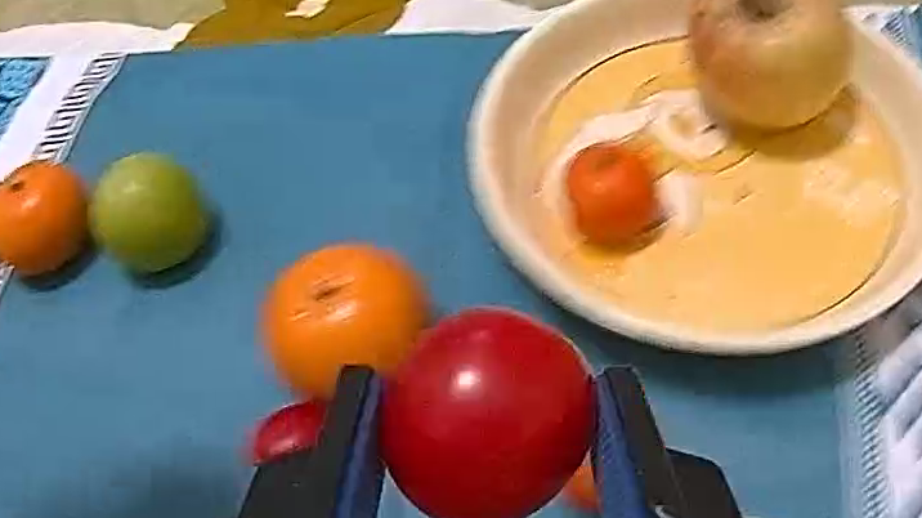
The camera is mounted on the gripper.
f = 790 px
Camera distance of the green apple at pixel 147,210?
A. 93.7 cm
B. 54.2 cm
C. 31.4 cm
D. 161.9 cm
C.
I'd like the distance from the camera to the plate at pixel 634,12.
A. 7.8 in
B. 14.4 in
B.
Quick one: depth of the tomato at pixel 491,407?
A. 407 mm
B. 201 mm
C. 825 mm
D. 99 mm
D.
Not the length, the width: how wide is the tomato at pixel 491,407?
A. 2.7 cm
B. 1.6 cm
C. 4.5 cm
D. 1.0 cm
A.
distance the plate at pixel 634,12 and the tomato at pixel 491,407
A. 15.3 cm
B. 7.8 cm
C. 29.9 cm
C.
